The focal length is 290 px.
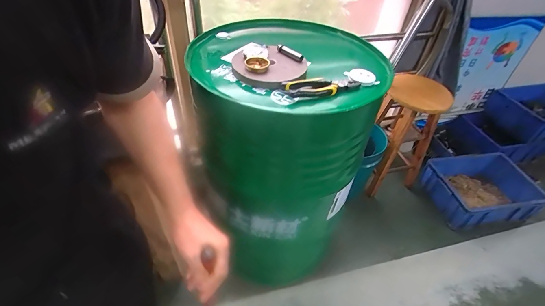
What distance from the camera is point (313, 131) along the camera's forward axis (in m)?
0.739

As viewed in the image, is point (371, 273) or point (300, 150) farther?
point (371, 273)

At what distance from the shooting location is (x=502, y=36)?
1.423 metres

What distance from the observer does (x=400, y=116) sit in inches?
58.11

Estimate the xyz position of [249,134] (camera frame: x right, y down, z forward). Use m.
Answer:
(-0.061, -0.050, 0.763)

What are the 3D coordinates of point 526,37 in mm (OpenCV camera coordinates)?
(1223, -556, 1400)

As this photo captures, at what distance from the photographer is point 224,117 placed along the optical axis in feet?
2.516

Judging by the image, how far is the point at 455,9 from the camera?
44.70 inches

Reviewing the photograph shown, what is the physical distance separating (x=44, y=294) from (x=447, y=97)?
1.482 meters

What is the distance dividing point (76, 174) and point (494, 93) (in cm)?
211.8

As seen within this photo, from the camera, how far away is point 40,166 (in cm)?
48.2

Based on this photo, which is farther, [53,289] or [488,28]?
[488,28]

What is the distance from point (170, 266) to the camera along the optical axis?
118.1cm

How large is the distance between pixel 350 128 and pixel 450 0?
0.902 m

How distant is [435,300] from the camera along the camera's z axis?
119.7 centimetres

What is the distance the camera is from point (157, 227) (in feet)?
3.128

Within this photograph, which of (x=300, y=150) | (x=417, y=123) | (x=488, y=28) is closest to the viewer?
(x=300, y=150)

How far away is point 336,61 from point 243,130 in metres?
0.561

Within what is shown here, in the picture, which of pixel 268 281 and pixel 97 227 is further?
pixel 268 281

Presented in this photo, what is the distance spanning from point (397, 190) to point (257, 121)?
3.787 ft

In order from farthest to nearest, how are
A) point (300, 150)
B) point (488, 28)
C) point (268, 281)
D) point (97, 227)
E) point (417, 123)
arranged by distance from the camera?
point (417, 123) → point (488, 28) → point (268, 281) → point (300, 150) → point (97, 227)

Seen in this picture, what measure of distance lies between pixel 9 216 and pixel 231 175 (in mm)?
478

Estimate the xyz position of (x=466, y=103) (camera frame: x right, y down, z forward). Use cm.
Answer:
(124.6, -31.8, 186.7)
